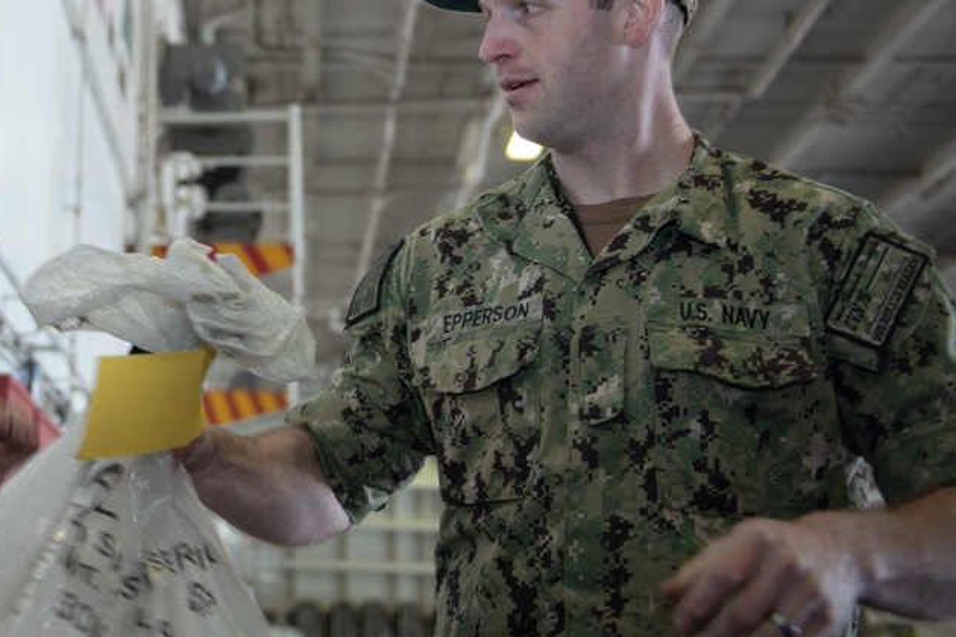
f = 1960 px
Q: What's the range from the camera to the camouflage pocket at [736, 420]? Tell me briefly.
A: I'd say 1.67 meters.
Q: I'm curious how wide the camouflage pocket at [736, 420] is. Tell me briefly.
A: I'd say 0.17 meters.
Q: What's the camera's distance to the clear plastic bag at [175, 305]? Tell me briefly.
A: Somewhere near 1.69 meters.
Q: how far is the camouflage pocket at [736, 420] from the clear plastic bag at [175, 305] in real life
Tell me briefly.
A: Roughly 0.49 meters in a straight line.
